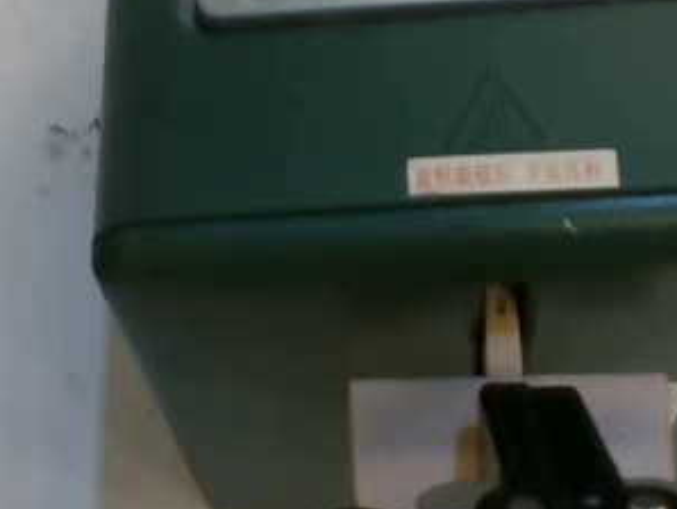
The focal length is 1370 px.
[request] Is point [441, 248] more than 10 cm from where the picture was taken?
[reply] Yep
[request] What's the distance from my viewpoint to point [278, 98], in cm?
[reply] Approx. 21.2 cm
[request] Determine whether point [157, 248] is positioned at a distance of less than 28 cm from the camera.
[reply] Yep
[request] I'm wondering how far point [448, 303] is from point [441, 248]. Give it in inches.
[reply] Approx. 0.6 in
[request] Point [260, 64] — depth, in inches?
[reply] Approx. 8.4 in
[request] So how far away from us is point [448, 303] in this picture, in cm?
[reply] Approx. 21.4 cm
